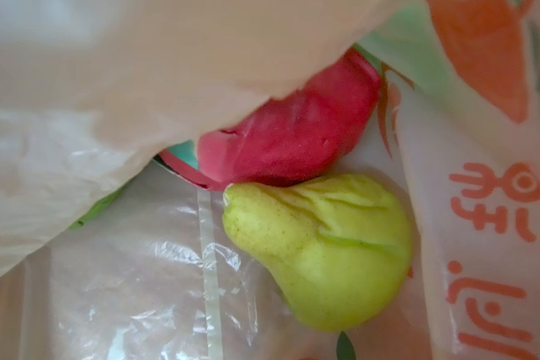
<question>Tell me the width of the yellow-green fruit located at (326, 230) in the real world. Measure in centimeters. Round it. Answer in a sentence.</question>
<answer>From the image, the width of the yellow-green fruit located at (326, 230) is estimated at 7 cm.</answer>
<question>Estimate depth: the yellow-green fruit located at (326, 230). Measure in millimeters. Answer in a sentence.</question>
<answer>The yellow-green fruit located at (326, 230) sits 123 mm from the camera.</answer>
